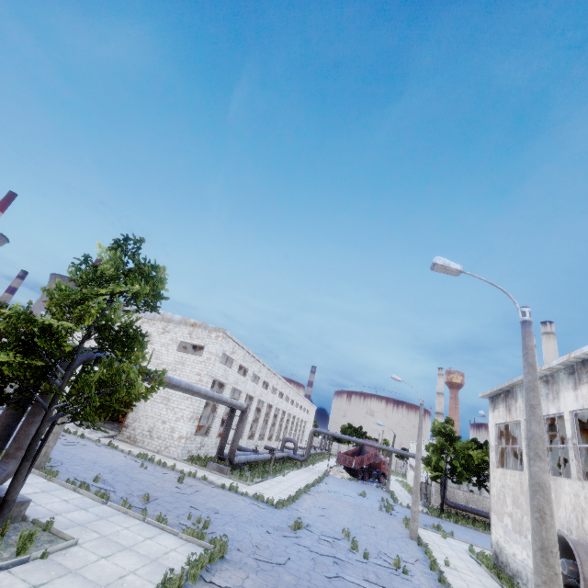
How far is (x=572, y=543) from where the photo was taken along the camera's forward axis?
1055cm

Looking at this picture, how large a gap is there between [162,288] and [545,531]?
40.0 feet

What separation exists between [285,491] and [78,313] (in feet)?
68.8

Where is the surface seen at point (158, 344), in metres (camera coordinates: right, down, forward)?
(-13.53, 5.00, 29.36)

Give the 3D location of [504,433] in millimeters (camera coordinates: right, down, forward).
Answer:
(13324, 8796, 18578)

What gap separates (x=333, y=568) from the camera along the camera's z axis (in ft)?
38.3

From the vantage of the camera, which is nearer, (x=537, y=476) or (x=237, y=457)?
(x=537, y=476)

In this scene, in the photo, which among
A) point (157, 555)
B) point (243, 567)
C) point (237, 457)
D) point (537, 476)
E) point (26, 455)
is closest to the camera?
point (537, 476)

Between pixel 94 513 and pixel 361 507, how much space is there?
2157 centimetres

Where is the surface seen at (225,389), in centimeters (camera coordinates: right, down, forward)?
(-703, 976, 3019)

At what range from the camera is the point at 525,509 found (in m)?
14.9

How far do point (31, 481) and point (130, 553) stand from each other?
665 centimetres

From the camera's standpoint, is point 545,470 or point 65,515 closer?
point 545,470

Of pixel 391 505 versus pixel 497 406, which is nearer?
pixel 497 406

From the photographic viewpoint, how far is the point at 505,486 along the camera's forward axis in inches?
674

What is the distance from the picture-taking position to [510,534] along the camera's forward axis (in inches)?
627

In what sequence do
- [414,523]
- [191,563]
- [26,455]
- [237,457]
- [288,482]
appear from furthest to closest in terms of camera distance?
[288,482]
[237,457]
[414,523]
[191,563]
[26,455]

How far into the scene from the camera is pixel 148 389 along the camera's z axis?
8.95 meters

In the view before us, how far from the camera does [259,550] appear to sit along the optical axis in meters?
11.4

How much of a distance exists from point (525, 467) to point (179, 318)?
28.6m

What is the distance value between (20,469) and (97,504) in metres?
5.27

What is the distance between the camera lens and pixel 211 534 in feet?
38.6

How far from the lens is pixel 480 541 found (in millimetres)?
24250
